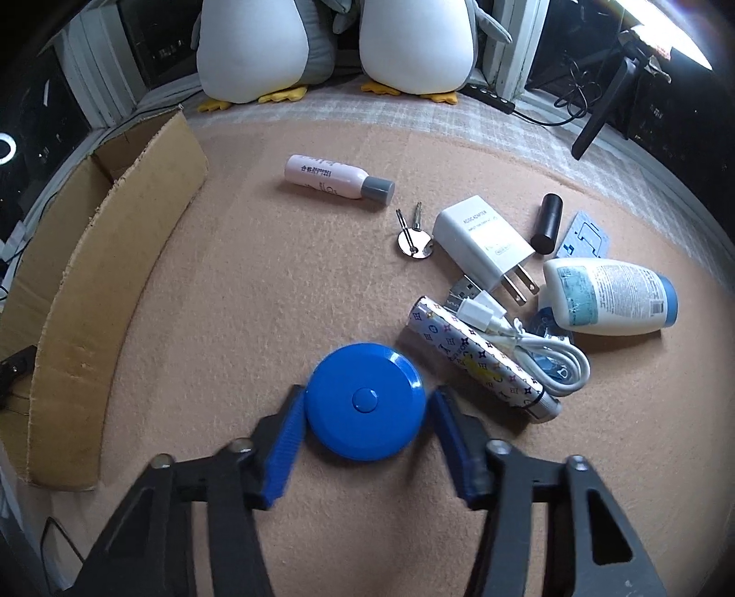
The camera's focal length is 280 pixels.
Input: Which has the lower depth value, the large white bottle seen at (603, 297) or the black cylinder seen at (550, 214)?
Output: The large white bottle
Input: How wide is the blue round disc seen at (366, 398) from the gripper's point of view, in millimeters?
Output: 49 mm
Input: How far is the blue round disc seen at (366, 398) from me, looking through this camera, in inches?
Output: 4.3 in
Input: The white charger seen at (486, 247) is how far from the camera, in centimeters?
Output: 12.8 cm
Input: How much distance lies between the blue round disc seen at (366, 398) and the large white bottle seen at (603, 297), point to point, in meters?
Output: 0.130 m
